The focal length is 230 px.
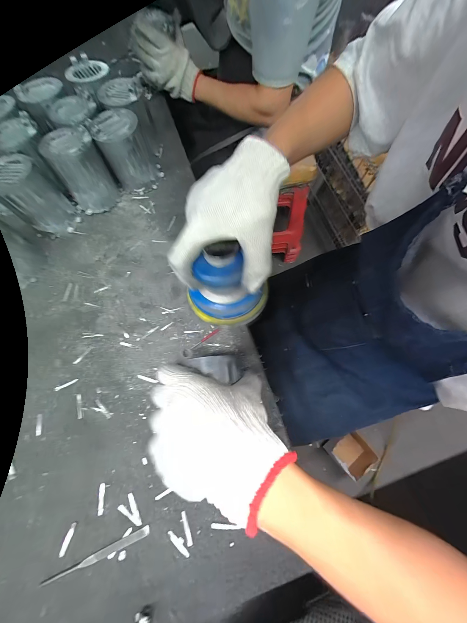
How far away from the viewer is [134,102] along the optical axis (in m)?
0.442

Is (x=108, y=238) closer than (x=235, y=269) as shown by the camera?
No

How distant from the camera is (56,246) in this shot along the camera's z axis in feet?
1.523

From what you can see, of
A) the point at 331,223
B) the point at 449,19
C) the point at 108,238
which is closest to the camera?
the point at 449,19

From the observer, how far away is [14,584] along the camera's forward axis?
11.18 inches

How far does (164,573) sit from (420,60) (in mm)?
617

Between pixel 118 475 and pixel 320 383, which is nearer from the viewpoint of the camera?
pixel 118 475

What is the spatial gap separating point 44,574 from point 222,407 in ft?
1.135

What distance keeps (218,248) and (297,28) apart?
1.776 feet

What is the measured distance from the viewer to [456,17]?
185mm

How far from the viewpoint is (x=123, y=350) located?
379 mm

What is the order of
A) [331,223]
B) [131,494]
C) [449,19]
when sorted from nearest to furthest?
[449,19]
[131,494]
[331,223]

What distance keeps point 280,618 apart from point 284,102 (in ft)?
2.872

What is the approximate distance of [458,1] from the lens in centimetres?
18.1

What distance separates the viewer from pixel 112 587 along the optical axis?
27.6 centimetres

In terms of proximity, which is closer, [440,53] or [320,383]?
[440,53]

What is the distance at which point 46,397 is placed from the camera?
0.358 meters

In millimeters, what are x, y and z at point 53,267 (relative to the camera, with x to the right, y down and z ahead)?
(-353, -86, 444)

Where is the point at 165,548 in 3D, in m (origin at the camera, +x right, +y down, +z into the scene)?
(-0.086, 0.300, 0.287)

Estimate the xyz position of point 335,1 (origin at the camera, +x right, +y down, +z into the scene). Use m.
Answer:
(0.211, -0.639, 0.467)

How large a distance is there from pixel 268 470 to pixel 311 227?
4.570 ft

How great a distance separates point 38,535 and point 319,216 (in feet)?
4.958

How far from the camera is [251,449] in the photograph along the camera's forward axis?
0.174m
